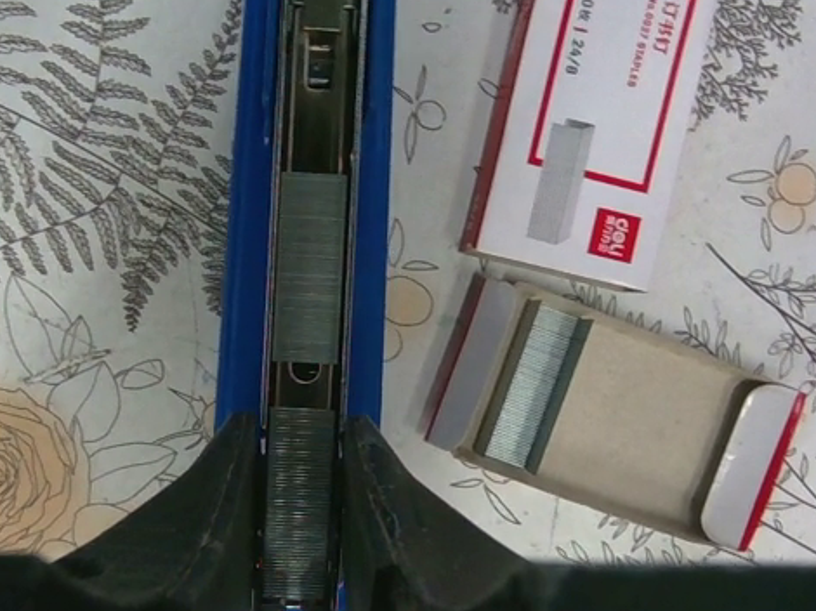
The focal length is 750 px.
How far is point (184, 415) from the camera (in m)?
0.166
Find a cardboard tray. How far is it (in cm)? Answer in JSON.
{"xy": [653, 410], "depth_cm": 16.8}
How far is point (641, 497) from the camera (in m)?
0.170
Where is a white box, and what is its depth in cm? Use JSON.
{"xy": [594, 106], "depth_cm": 15.5}
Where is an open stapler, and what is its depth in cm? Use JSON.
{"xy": [242, 262], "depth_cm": 14.3}
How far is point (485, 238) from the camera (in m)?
0.156
